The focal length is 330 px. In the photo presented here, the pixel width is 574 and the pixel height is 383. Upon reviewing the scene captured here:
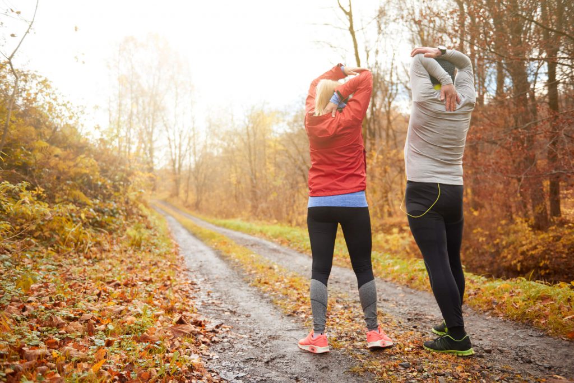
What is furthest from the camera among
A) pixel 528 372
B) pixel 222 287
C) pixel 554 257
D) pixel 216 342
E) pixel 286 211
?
pixel 286 211

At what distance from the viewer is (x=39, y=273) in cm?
403

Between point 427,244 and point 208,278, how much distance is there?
501 centimetres

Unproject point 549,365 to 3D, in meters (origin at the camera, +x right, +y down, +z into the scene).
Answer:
(2.00, 1.33, 2.53)

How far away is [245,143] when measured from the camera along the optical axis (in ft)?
87.8

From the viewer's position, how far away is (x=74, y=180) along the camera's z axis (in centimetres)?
866

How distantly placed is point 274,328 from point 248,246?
294 inches

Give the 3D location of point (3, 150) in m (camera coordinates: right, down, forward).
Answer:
(-3.94, -0.57, 4.60)

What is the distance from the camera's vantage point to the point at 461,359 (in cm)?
259

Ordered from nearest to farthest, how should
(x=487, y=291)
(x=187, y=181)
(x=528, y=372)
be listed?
(x=528, y=372) → (x=487, y=291) → (x=187, y=181)

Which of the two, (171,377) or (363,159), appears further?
(363,159)

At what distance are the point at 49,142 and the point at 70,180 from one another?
102 centimetres

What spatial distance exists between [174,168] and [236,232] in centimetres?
2540

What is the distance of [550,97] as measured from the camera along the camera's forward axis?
7418mm

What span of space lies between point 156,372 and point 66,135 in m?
8.83

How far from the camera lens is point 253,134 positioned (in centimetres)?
2633

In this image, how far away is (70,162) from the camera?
8.32m

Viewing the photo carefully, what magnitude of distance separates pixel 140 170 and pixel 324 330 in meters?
14.6

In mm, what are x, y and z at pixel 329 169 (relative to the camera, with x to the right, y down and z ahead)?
(360, -186, 2820)

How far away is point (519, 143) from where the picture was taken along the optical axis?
8.03 m

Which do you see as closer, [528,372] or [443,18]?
[528,372]

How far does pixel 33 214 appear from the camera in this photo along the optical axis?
17.1 ft

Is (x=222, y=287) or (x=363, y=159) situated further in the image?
(x=222, y=287)
